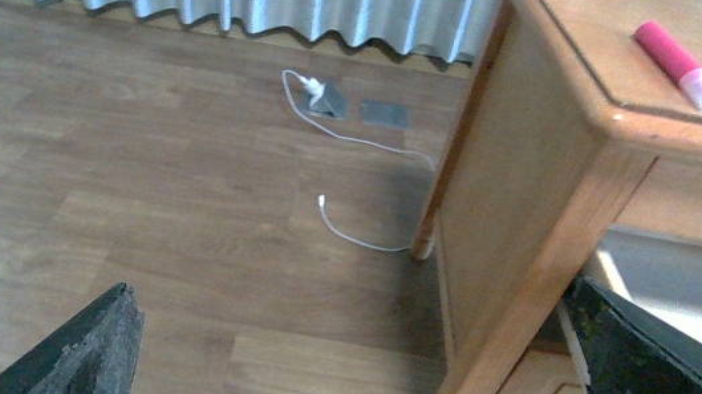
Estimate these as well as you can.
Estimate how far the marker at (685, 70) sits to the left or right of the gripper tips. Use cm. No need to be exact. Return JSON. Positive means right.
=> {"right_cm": 26}
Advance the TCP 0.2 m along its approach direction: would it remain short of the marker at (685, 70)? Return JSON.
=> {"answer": true}
